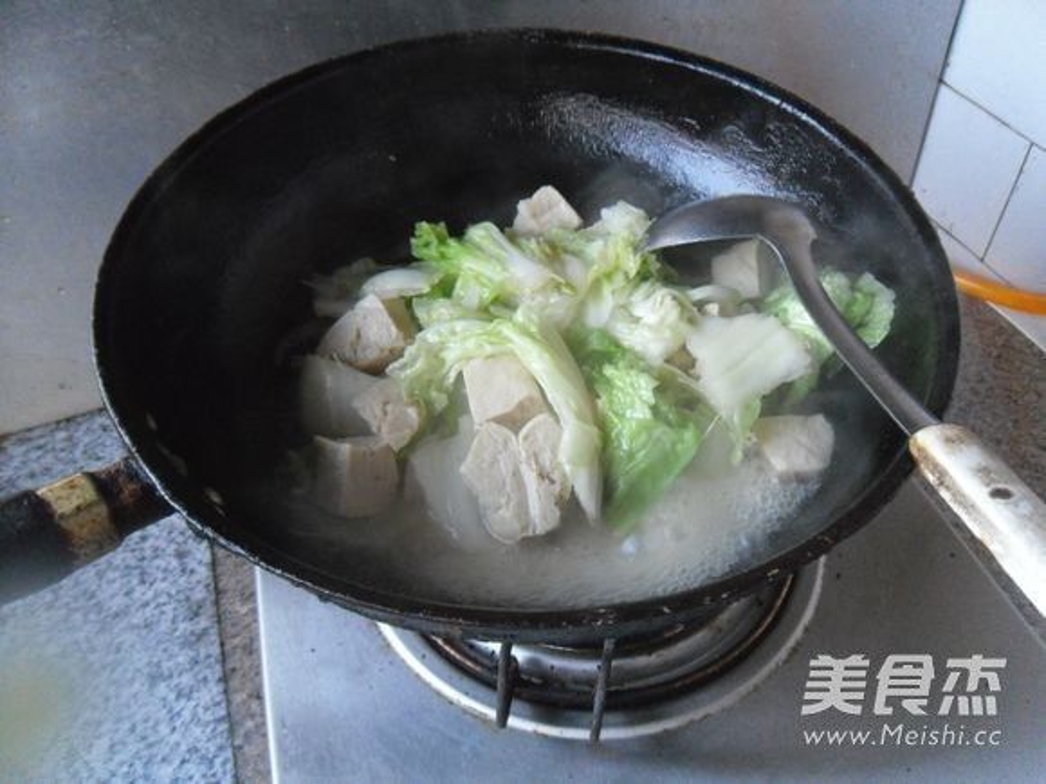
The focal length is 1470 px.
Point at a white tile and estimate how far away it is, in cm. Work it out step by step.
Position in the image: (967, 168)
Edge pixels: (963, 98), (976, 255)
Size in the image = sqrt((976 - 963)^2 + (255 - 98)^2) = 158 px
Actual size: about 8.7 cm
Distance from the camera = focal length * actual size / size in the image = 1470 * 8.7 / 158 = 80.9 cm
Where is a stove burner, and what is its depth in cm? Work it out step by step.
Position in the image: (619, 667)
Edge pixels: (431, 685), (796, 642)
Size in the image = sqrt((796 - 431)^2 + (685 - 642)^2) = 368 px
Actual size: about 15.7 cm
Distance from the camera = focal length * actual size / size in the image = 1470 * 15.7 / 368 = 62.7 cm
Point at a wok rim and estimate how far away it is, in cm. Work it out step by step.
Position in the image: (467, 613)
Edge pixels: (107, 390), (958, 354)
Size in the image = sqrt((958 - 107)^2 + (390 - 354)^2) = 852 px
Actual size: about 29.7 cm
Distance from the camera = focal length * actual size / size in the image = 1470 * 29.7 / 852 = 51.2 cm
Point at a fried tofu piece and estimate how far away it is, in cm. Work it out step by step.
Position in the image: (498, 482)
Edge pixels: (486, 422), (511, 543)
Size in the image = sqrt((511 - 486)^2 + (543 - 422)^2) = 124 px
Actual size: about 5.1 cm
Distance from the camera = focal length * actual size / size in the image = 1470 * 5.1 / 124 = 60.5 cm
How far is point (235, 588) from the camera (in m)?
0.710
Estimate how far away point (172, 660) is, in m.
0.681
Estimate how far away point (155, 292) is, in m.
0.609
